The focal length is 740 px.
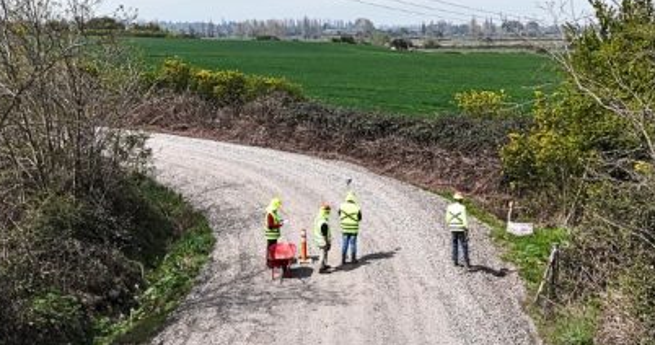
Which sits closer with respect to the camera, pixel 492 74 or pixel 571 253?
pixel 571 253

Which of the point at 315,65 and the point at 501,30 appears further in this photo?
the point at 315,65

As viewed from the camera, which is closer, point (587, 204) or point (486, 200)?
point (587, 204)

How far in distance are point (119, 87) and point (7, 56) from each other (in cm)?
390

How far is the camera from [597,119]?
55.6ft

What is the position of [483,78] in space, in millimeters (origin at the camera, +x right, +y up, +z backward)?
(10187, 6167, -48865)

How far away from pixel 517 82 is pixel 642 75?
3184 centimetres

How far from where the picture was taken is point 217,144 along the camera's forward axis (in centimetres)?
2842

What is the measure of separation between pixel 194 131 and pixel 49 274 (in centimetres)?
1721

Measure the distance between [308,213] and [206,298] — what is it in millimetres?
5711

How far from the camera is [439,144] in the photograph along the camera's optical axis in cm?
2346

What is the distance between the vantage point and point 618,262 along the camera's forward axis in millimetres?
13399

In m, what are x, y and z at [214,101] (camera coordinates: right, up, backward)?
(-4.81, 3.01, -30.98)

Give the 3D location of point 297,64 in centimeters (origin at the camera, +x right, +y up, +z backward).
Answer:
(-252, 894, -6057)

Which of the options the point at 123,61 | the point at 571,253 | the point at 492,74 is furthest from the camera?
the point at 492,74

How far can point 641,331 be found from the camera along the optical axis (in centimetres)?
1042

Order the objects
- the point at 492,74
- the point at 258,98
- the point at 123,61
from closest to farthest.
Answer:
the point at 123,61 → the point at 258,98 → the point at 492,74

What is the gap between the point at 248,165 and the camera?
24.6 meters

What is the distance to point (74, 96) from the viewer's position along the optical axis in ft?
55.2

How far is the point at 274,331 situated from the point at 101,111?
8.35 metres

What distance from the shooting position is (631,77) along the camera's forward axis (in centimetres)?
1538

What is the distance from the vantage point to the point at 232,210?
19.6 metres

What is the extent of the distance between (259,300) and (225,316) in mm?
854
